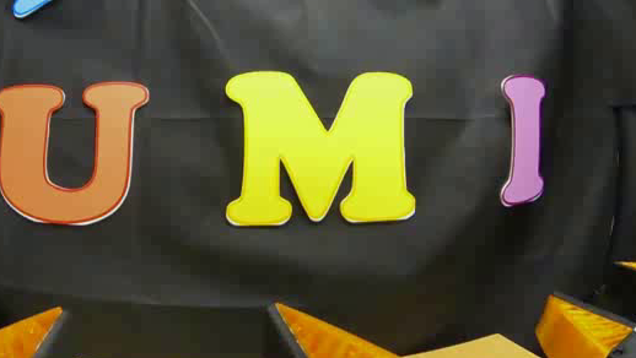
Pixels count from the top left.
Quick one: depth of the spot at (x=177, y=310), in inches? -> The camera is 25in from the spot at (x=177, y=310).
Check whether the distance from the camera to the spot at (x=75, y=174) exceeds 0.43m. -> Yes
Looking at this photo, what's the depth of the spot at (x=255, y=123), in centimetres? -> The depth is 68cm.
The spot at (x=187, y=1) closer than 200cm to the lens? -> Yes
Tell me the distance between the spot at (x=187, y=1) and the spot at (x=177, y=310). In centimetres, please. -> I'd say 67cm.
